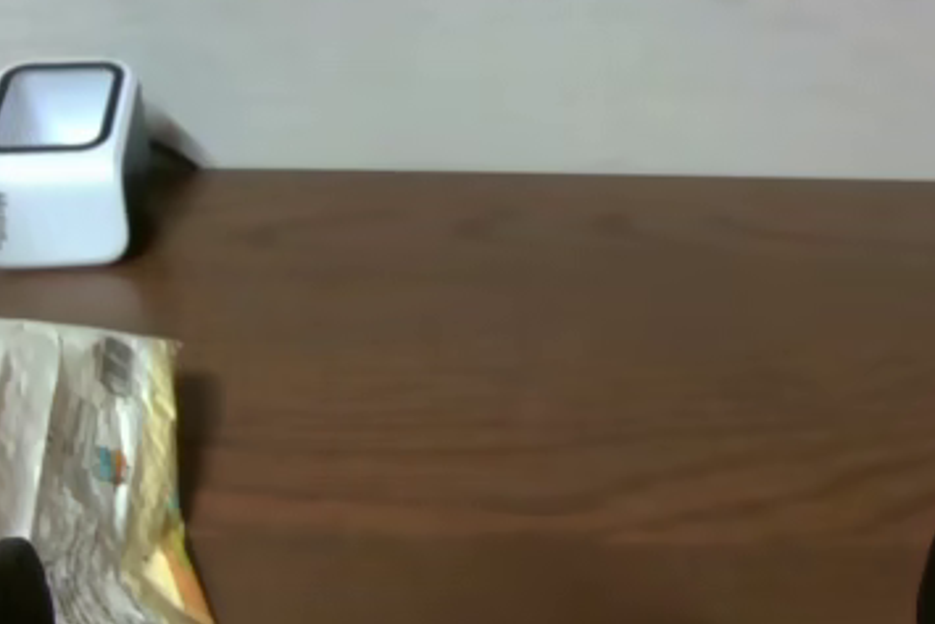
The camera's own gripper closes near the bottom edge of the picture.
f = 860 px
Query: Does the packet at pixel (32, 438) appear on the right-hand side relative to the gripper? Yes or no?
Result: No
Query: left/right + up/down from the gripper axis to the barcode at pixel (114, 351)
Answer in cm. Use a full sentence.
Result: The gripper should go 13.7 centimetres to the left and 8.0 centimetres down.
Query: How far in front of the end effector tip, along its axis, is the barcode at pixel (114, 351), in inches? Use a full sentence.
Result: The forward offset of the barcode at pixel (114, 351) from the gripper's fingertips along the tool axis is 8.5 inches.
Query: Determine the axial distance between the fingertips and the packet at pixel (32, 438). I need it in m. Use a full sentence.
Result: The along-axis distance from the fingertips to the packet at pixel (32, 438) works out to 0.151 metres.
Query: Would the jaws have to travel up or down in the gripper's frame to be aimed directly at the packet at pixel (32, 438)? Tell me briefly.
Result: Move the gripper down.
